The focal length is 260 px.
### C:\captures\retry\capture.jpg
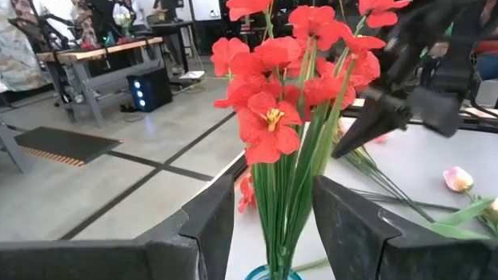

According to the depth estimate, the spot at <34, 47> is 3.04m from the camera.
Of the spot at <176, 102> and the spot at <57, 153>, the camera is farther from the spot at <176, 102>.
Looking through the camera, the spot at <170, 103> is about 3.65m away.
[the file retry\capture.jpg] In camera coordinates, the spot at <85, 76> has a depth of 2.81m.
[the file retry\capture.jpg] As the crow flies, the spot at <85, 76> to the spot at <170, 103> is 1.09m.
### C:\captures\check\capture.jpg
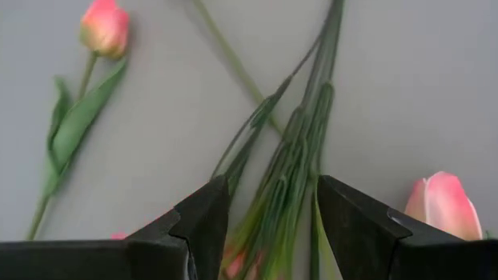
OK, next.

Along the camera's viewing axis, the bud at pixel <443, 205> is 0.12m out.
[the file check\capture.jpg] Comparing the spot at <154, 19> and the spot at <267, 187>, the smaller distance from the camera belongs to the spot at <267, 187>.
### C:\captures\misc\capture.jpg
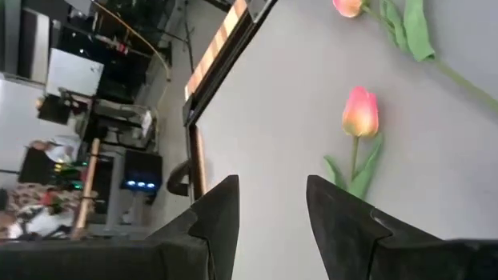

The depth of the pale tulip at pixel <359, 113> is 0.23m.
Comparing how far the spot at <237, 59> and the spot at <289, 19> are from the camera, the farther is the spot at <237, 59>.
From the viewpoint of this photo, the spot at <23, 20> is 3.84m away.
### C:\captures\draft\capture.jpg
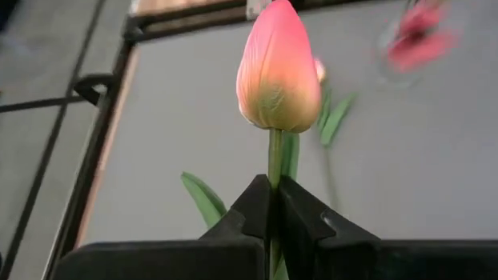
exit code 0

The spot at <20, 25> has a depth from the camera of 2.51m.
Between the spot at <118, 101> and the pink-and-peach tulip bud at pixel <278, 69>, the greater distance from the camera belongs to the spot at <118, 101>.
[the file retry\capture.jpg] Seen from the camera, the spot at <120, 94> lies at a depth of 3.30m.
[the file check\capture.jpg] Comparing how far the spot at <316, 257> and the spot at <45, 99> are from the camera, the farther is the spot at <45, 99>.
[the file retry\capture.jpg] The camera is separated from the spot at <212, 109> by 3.27m.
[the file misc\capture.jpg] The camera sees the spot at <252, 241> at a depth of 0.35m.
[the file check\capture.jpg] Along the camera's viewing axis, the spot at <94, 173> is 0.19m out.
